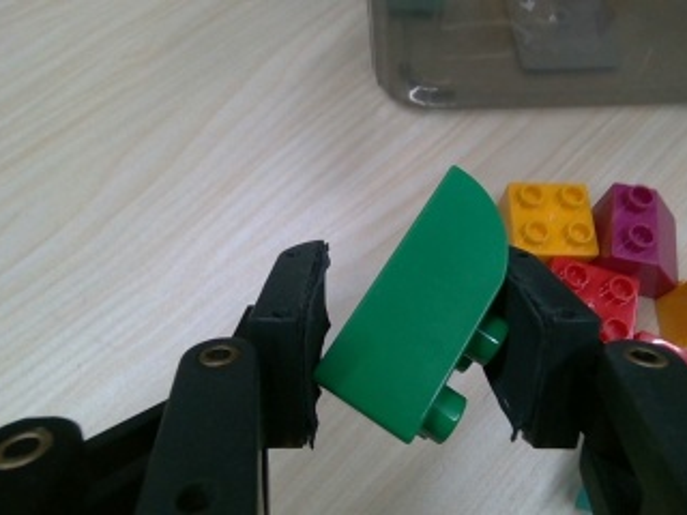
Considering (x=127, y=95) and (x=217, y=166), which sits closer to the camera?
(x=217, y=166)

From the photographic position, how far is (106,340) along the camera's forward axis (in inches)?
7.44

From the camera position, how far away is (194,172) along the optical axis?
0.720 feet

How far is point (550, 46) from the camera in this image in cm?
23.5

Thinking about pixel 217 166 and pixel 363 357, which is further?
pixel 217 166

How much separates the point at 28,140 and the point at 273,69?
4.91 inches

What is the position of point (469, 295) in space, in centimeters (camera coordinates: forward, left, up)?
(8.6, -2.3, -0.7)

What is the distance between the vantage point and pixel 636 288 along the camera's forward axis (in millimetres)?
162

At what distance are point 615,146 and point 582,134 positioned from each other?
0.61 inches

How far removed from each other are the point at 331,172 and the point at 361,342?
0.14 metres

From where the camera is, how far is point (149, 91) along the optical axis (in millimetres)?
242

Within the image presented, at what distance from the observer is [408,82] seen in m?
0.23

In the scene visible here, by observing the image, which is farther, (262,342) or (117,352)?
(117,352)

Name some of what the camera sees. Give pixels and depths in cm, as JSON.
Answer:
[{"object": "purple block", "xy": [640, 222], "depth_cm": 16.4}, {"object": "green block", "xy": [419, 322], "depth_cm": 8.5}, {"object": "red block", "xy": [597, 292], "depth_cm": 16.4}]

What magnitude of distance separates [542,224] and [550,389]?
4.46 inches

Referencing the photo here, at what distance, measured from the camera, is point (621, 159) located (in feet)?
0.69

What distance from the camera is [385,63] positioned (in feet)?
0.77

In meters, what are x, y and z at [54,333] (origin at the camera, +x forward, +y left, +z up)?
(0.192, 0.116, -0.031)
